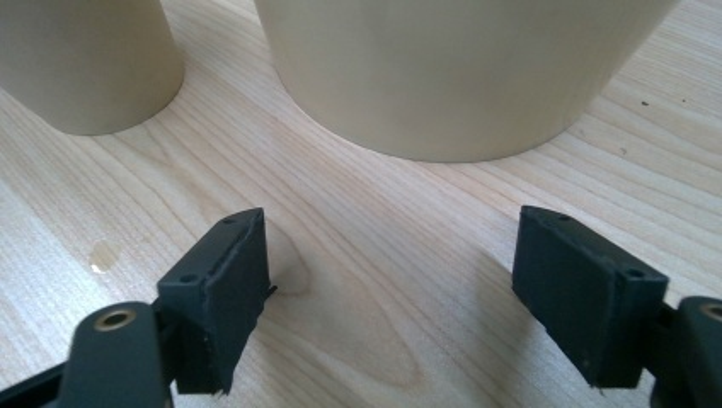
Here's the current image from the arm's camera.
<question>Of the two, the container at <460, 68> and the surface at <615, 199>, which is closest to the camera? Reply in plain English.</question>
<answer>Looking at the container at <460, 68> and the surface at <615, 199>, what sits nearer the lens is the container at <460, 68>.</answer>
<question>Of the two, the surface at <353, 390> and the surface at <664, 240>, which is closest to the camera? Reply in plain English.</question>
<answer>Looking at the surface at <353, 390> and the surface at <664, 240>, what sits nearer the lens is the surface at <353, 390>.</answer>
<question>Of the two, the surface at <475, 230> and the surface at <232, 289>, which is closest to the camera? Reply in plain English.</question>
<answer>Looking at the surface at <475, 230> and the surface at <232, 289>, what sits nearer the lens is the surface at <232, 289>.</answer>
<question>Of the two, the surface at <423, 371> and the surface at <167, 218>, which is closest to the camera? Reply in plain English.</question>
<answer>Looking at the surface at <423, 371> and the surface at <167, 218>, what sits nearer the lens is the surface at <423, 371>.</answer>
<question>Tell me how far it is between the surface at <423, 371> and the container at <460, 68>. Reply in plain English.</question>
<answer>Measured point to point, the surface at <423, 371> and the container at <460, 68> are 7.6 cm apart.</answer>
